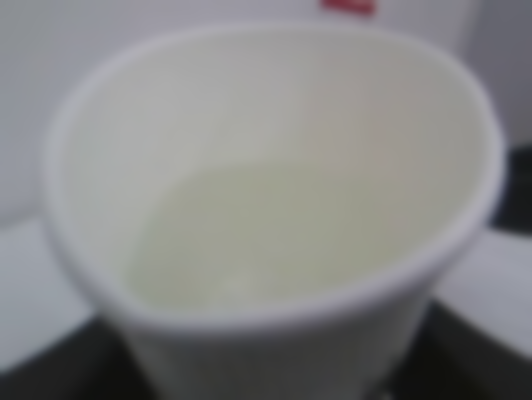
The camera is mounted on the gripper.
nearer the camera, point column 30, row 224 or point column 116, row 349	Point column 116, row 349.
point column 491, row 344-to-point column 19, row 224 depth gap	28.2 cm.
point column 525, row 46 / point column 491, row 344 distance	97.3 cm.
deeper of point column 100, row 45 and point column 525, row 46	Point column 525, row 46.
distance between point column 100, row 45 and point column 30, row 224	16.8 cm.
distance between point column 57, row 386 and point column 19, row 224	34.2 cm.
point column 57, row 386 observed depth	6.2 cm.
